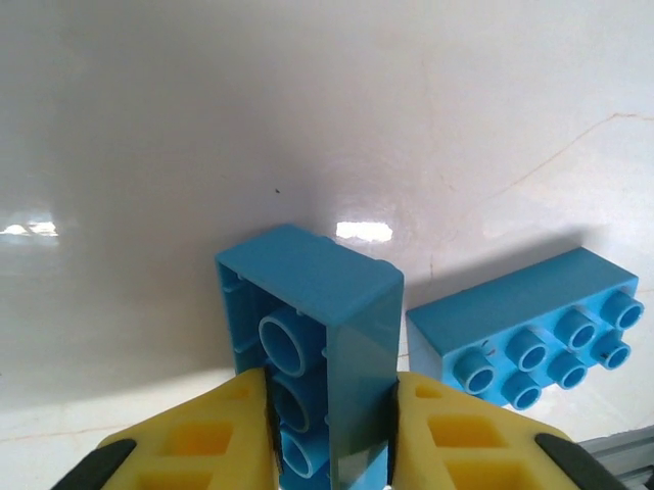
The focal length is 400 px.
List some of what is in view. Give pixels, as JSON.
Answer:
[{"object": "light blue brick", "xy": [323, 327]}]

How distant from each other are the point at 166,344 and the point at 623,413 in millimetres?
217

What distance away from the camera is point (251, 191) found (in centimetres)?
8.3

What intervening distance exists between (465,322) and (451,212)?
0.095ft

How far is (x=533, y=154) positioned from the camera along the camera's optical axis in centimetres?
10.3

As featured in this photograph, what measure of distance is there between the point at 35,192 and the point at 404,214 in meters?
0.076

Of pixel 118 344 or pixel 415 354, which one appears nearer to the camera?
pixel 118 344

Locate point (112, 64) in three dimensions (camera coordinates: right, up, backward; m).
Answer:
(-0.035, 0.030, -0.066)

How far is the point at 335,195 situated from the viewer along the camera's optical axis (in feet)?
0.294

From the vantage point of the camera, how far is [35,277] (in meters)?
0.077

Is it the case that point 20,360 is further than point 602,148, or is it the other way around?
point 602,148

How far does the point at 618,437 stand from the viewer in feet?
0.679

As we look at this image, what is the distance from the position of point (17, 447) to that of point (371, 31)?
120 millimetres

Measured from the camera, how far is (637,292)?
0.488 feet

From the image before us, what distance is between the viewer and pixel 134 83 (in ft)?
0.222

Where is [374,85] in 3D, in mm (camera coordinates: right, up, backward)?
(10, 32, -81)

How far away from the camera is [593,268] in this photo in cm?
11.6

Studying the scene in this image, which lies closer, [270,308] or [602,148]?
[270,308]
